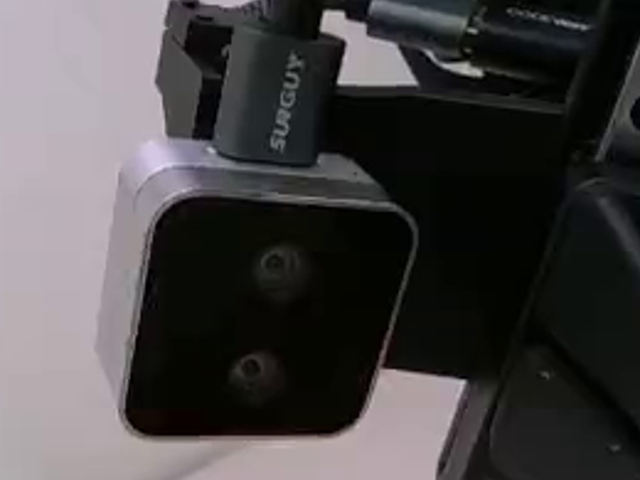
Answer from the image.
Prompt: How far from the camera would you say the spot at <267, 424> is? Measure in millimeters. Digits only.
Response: 151

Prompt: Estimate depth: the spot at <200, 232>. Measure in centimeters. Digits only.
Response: 13.4

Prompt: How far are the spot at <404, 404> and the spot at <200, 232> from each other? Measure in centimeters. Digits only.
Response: 80.7

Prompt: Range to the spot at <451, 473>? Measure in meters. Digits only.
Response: 0.167

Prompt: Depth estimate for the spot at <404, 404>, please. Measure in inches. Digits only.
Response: 36.2

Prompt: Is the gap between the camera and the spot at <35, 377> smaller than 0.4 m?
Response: no

